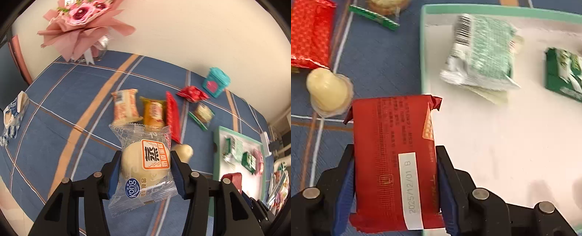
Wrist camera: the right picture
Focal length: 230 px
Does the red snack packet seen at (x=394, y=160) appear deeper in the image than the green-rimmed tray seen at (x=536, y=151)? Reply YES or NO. NO
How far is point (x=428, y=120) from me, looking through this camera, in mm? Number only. 110
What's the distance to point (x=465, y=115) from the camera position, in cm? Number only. 21.3
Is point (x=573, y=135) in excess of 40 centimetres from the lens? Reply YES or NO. NO
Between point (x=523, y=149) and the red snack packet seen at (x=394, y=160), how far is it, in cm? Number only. 14.6
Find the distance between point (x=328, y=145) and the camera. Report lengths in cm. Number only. 19.8
